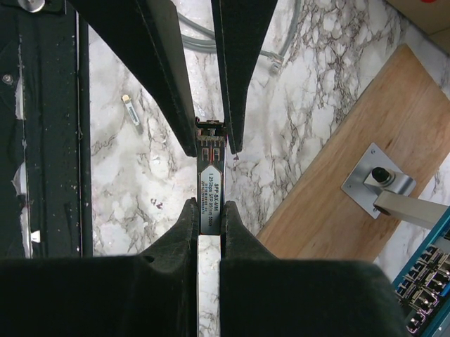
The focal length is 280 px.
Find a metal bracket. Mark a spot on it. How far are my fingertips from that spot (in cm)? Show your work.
Where the fingertips would meet: pixel (216, 206), depth ~ 14.9 cm
Metal bracket: pixel (360, 186), depth ~ 47.7 cm
Ahead = object depth - fingertip depth = 47.7 - 14.9 = 32.8 cm
Right of the fingertips ~ 23.7 cm
Down from the fingertips ~ 0.8 cm
Distance = sqrt(ahead**2 + right**2 + down**2) = sqrt(32.8**2 + 23.7**2 + 0.8**2) = 40.5 cm
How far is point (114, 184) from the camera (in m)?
0.387
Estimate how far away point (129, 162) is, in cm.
38.9
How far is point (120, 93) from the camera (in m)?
0.377
